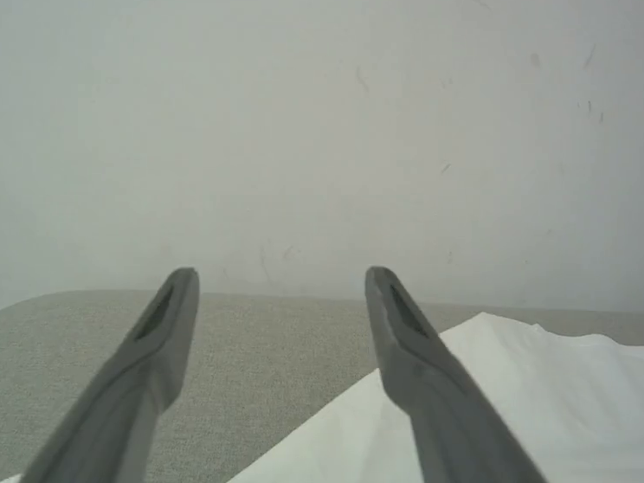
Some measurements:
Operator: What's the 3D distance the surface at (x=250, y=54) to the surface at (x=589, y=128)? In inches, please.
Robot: Approximately 17.0 inches
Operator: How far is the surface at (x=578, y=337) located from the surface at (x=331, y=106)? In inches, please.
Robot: Approximately 14.3 inches
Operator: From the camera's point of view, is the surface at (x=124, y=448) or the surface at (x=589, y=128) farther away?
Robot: The surface at (x=589, y=128)
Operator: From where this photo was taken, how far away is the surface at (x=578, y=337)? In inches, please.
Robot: Approximately 16.5 inches
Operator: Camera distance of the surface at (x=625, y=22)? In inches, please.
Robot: Approximately 19.4 inches
